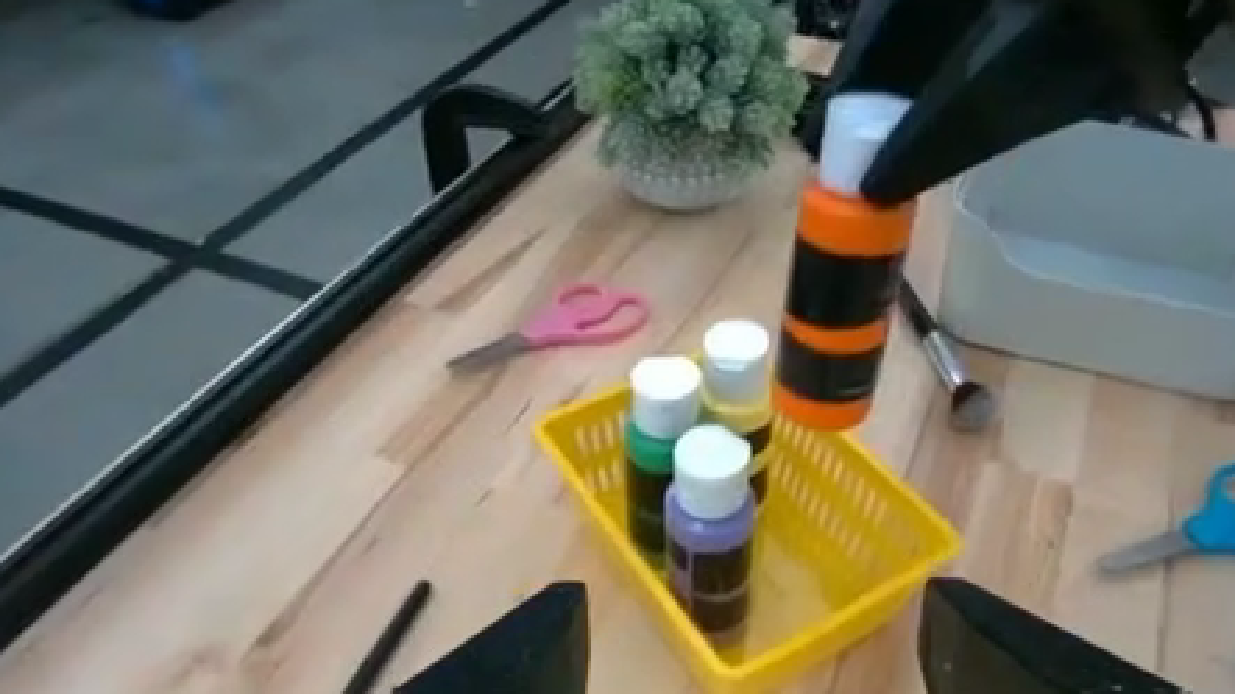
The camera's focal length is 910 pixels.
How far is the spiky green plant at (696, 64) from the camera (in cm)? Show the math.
Physical size ≈ 12.9 cm
Opposite edges: (579, 59), (790, 69)
Size in pixels = √((790 - 579)² + (69 - 59)²) = 211 px
Distance from the camera = focal length × physical size / size in pixels = 910 × 12.9 / 211 = 55.6 cm
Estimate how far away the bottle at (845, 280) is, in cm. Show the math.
Physical size ≈ 9.8 cm
Opposite edges: (822, 427), (875, 94)
Size in pixels = √((875 - 822)² + (427 - 94)²) = 337 px
Distance from the camera = focal length × physical size / size in pixels = 910 × 9.8 / 337 = 26.5 cm
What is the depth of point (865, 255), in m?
0.252
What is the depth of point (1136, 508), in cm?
43.1
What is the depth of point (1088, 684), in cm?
7.7
